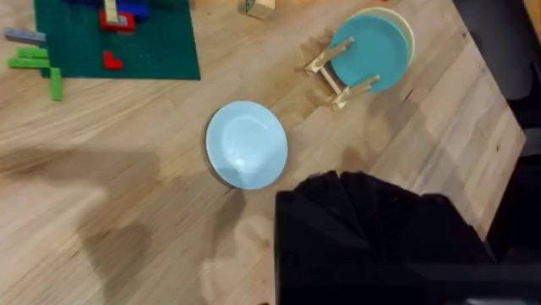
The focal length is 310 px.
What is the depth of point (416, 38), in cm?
63.9
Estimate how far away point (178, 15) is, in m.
0.383
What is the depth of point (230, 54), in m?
0.412
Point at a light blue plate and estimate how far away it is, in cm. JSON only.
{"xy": [247, 140], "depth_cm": 39.7}
